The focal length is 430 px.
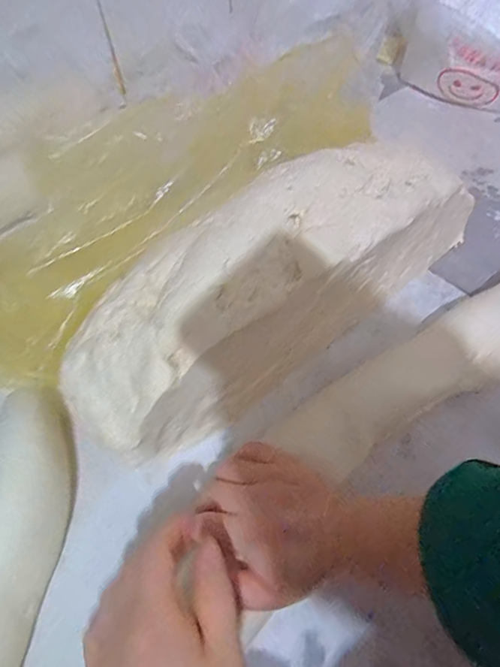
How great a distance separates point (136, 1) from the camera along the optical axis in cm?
69.6

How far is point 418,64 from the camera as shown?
2.370ft

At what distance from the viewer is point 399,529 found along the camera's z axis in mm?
333

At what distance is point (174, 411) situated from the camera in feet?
1.10

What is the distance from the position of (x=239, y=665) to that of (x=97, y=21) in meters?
0.83

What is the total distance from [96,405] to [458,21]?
2.314 feet

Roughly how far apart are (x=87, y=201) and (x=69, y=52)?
0.38 metres

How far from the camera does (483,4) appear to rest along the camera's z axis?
24.02 inches

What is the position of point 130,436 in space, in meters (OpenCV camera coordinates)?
(-0.092, 0.079, 0.330)

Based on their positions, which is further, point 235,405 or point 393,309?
point 393,309

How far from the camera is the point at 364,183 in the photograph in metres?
0.40

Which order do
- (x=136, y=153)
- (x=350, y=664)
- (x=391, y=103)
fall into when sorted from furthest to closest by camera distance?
(x=391, y=103) → (x=136, y=153) → (x=350, y=664)

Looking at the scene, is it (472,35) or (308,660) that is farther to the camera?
(472,35)

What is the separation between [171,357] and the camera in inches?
12.59

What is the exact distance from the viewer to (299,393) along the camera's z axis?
426 millimetres

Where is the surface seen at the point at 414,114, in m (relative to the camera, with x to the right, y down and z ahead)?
(0.266, -0.355, 0.695)

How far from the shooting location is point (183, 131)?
17.31 inches

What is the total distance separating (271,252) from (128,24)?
1.965ft

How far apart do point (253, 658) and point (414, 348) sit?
27.4 cm

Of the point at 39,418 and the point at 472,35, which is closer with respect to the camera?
the point at 39,418

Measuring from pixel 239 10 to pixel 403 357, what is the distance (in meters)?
0.72

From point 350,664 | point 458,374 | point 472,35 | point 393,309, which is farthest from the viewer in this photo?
point 472,35

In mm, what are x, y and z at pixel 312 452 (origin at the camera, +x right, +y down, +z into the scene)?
(50, 95, 342)
